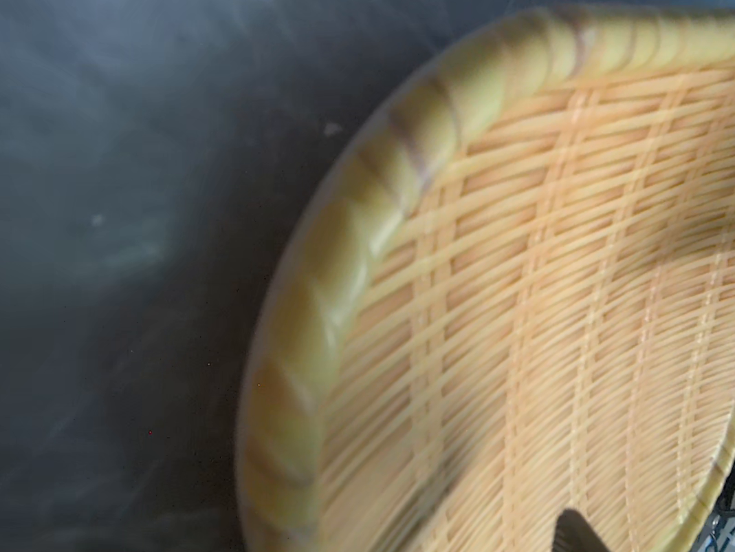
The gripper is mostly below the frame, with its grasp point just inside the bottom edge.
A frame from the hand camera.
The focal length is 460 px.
Q1. Relative to where the hand is now, is the yellow woven plate located at x=521, y=311 left or right?
A1. right

Q2. Please tell me how far I should go up or down in the gripper frame to center on the yellow woven plate located at x=521, y=311. [meters]
A2. 0.033m up

